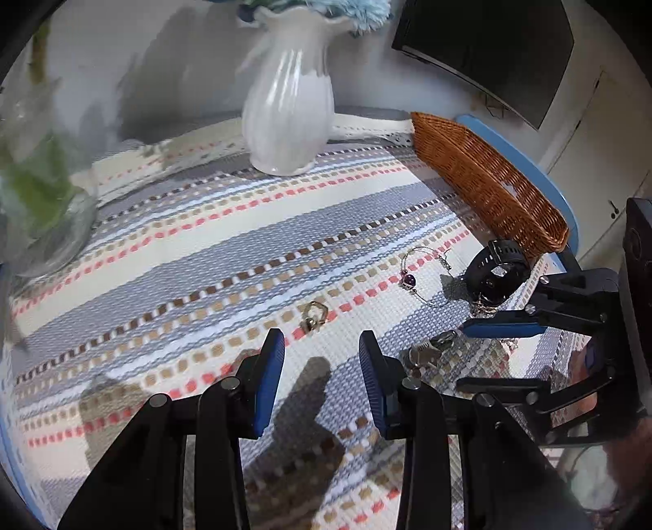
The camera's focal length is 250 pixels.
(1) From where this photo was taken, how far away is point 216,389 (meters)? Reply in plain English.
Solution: It's about 0.075 m away.
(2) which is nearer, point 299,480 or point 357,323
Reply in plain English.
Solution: Closer: point 299,480
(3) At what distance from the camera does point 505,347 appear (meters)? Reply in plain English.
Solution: The depth is 0.177 m.
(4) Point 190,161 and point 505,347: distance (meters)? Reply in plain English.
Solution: Looks like 0.367 m.
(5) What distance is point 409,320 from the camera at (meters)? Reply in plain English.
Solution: Roughly 0.177 m from the viewpoint.
